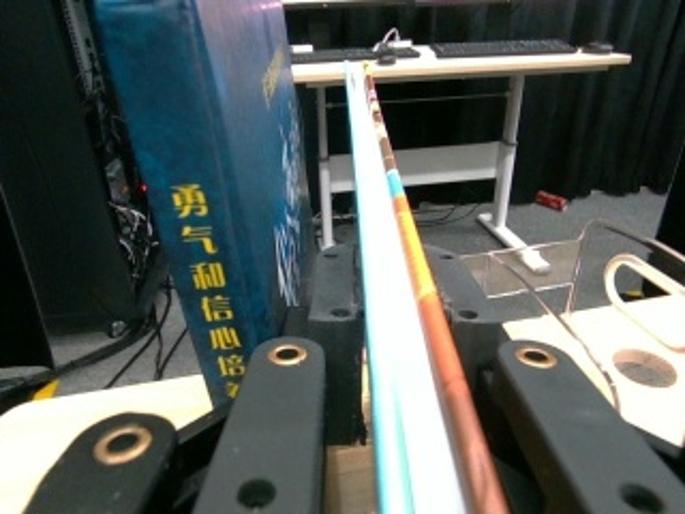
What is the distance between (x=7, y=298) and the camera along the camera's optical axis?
1055mm

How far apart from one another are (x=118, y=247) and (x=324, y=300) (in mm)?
1427

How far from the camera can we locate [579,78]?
2038 mm

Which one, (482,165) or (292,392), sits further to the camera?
(482,165)

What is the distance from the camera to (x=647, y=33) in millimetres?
2003

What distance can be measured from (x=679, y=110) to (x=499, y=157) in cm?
103.7

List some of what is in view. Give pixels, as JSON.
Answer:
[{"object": "thicker blue book", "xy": [206, 183]}]

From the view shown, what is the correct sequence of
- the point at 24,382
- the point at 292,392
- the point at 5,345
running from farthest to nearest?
the point at 24,382, the point at 5,345, the point at 292,392

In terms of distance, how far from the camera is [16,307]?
3.500ft

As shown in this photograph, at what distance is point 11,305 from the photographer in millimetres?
1064

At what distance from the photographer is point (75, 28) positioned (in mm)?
1500

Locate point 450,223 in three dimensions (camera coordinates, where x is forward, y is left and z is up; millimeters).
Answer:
(2096, -486, 149)

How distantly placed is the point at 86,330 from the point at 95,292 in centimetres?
15.6

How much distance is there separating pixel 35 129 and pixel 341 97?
99.3cm

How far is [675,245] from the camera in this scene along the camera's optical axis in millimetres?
1342

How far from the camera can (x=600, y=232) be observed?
1.149ft

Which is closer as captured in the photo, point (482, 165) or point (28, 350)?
point (28, 350)

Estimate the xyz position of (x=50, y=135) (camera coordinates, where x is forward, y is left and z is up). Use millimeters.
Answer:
(1178, 749, 310)
